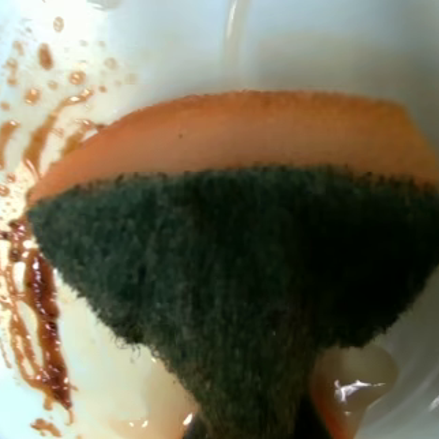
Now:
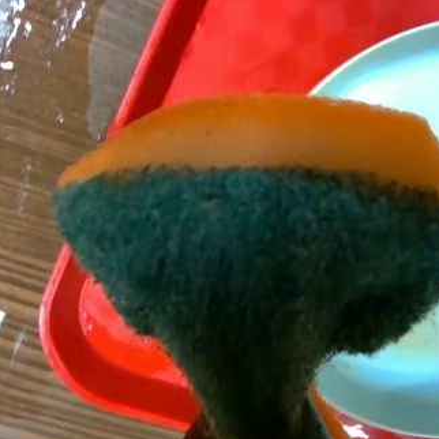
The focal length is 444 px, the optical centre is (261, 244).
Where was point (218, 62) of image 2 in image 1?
out of view
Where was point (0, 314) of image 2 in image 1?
out of view
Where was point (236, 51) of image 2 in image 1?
out of view
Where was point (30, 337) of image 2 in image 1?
out of view
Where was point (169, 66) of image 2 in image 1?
out of view
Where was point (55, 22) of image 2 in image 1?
out of view
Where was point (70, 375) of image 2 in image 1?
out of view
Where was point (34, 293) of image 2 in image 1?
out of view
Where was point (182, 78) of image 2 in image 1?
out of view
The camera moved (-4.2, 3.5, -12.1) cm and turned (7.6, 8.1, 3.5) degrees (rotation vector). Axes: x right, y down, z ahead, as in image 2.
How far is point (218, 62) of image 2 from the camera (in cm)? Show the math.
In image 1: out of view, so can't triangulate
Depth ≈ 18.4 cm
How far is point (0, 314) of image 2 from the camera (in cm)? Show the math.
In image 1: out of view, so can't triangulate
Depth ≈ 20.1 cm
